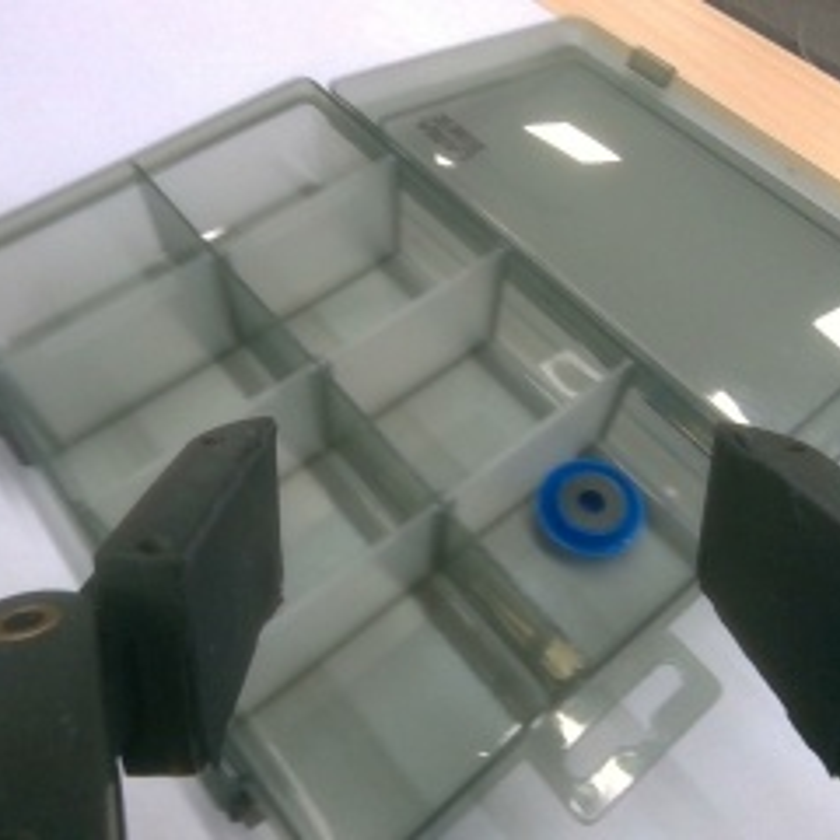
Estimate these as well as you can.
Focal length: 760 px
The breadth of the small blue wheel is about 3 cm.
